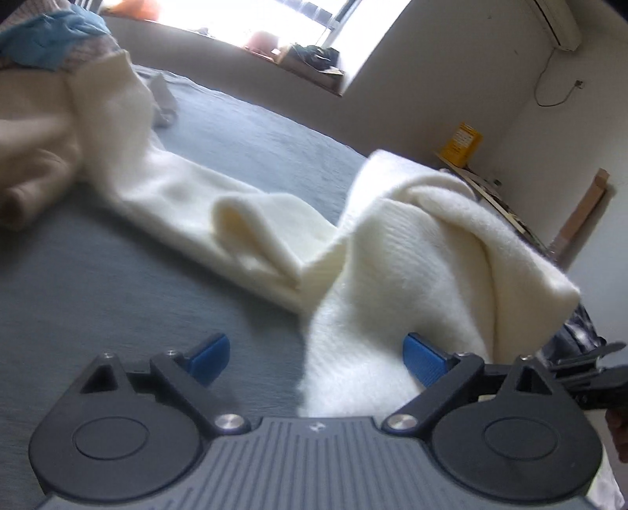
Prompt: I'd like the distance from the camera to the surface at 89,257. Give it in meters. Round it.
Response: The depth is 0.16 m.

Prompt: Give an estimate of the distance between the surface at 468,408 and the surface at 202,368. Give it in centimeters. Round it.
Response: Somewhere around 10 cm.

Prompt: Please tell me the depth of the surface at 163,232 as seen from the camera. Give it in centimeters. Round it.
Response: The depth is 20 cm.

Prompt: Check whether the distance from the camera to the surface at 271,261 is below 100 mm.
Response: no

